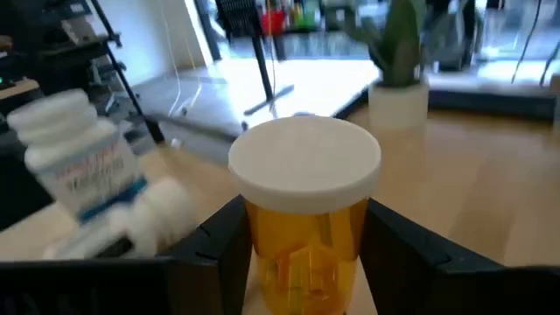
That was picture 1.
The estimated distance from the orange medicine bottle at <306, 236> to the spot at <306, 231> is 2 mm.
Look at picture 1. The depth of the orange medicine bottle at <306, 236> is 81 mm.
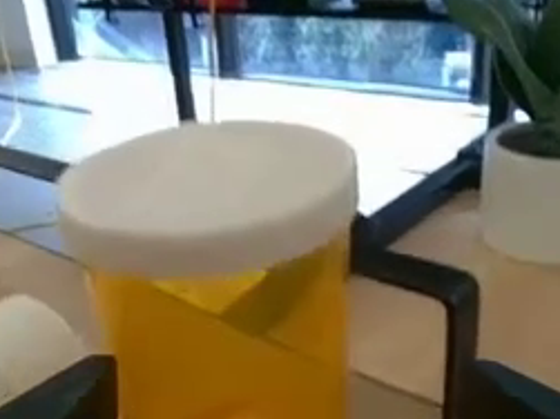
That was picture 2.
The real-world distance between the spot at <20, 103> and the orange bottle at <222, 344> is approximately 3500 mm.
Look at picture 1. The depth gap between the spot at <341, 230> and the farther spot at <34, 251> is 109 mm.
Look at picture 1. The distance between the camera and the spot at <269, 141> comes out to 88 mm.
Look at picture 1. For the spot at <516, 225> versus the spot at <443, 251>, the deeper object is the spot at <516, 225>.
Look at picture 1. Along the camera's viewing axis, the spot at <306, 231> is 79 mm out.
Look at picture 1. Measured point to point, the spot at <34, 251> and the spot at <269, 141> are 206 mm apart.
